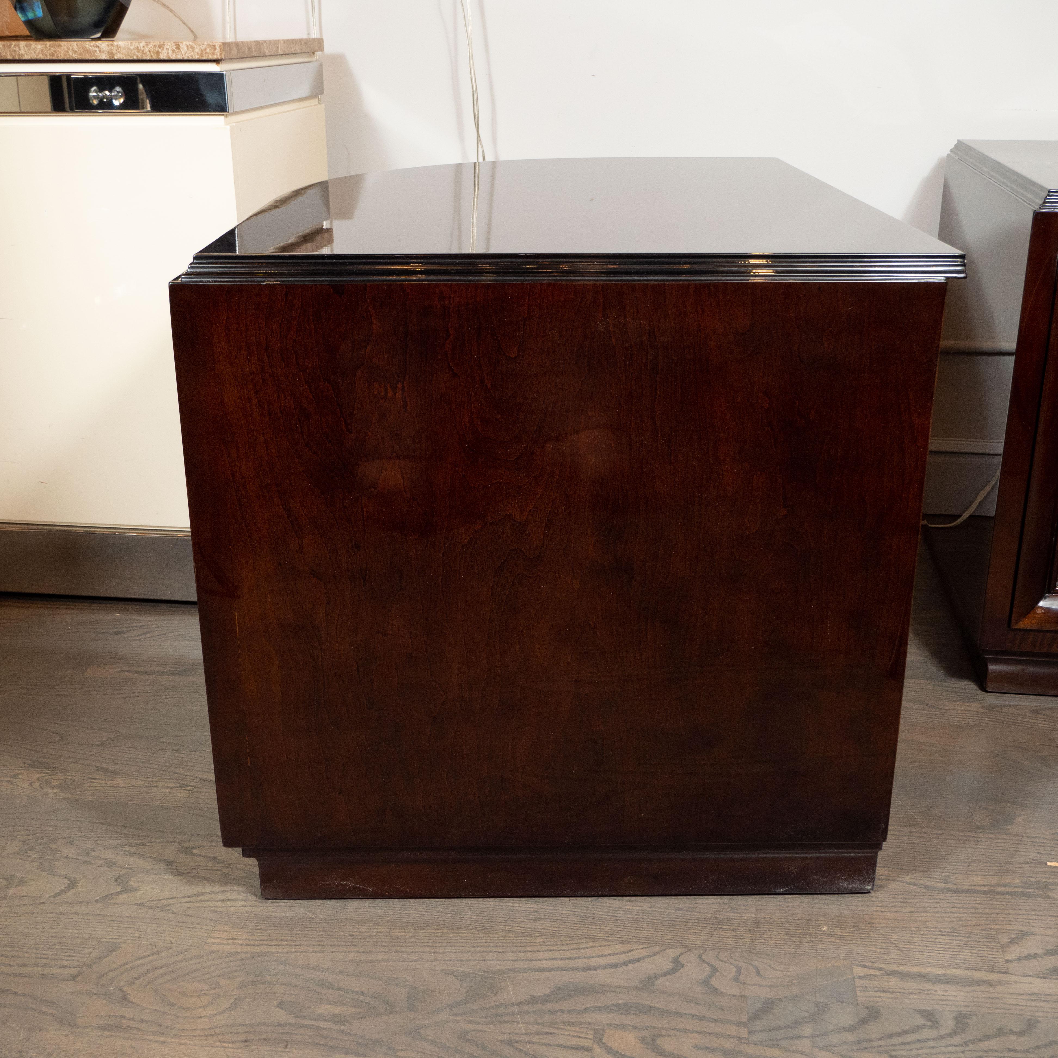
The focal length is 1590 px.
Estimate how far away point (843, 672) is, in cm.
115.0
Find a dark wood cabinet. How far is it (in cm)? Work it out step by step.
Location: (557, 529)
Opposite edges: (224, 841), (896, 222)
Size in the image = √((896 − 224)² + (841 − 222)²) = 914 px
Real size ≈ 64.8 cm
Depth = focal length × real size / size in the image = 1590 × 64.8 / 914 = 112.7 cm
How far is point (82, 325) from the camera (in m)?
1.586
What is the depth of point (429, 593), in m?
1.136
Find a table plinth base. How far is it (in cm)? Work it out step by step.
Location: (565, 870)
Opposite edges: (264, 875), (872, 870)
Size in the image = √((872 − 264)² + (875 − 870)²) = 608 px
Real size ≈ 46.8 cm
Depth = focal length × real size / size in the image = 1590 × 46.8 / 608 = 122.4 cm
